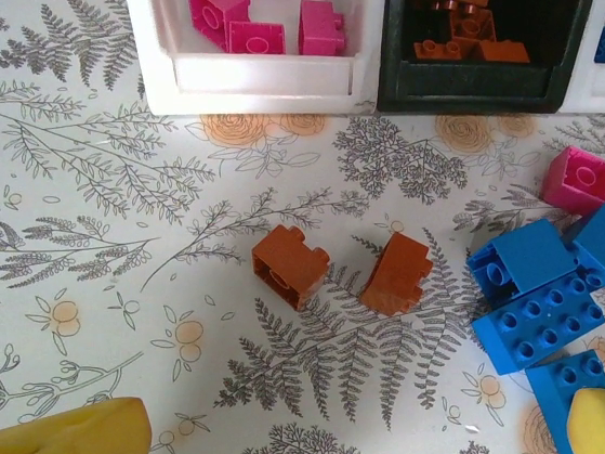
finger alignment to the white tray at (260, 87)	Left: 49 mm / up: 58 mm.
the white tray offset from the fingertips along pointing direction	168 mm.
fingertips to the magenta-pink brick	227 mm.
